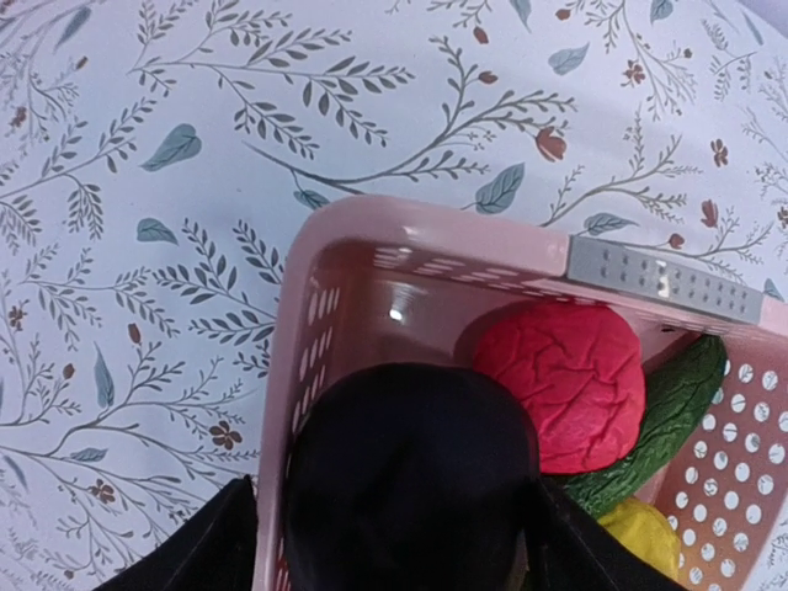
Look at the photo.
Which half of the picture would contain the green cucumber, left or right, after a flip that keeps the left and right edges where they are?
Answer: right
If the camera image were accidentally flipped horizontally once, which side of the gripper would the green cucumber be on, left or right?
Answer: left
